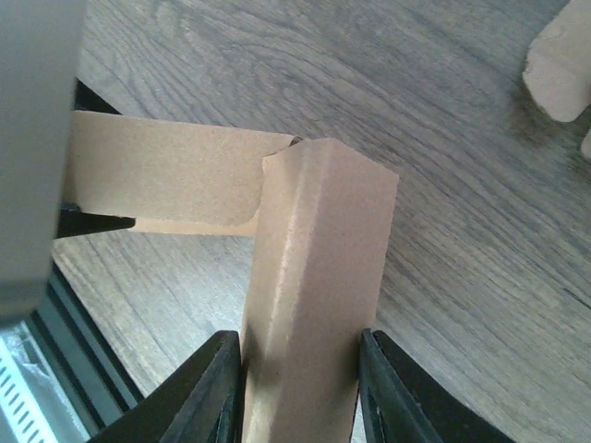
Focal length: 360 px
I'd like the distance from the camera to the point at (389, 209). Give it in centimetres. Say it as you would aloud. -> ten centimetres
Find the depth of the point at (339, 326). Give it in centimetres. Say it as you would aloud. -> nine centimetres
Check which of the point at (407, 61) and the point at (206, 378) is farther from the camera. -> the point at (407, 61)
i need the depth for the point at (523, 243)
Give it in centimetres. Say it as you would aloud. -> twenty-five centimetres
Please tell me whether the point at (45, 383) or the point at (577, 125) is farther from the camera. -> the point at (45, 383)
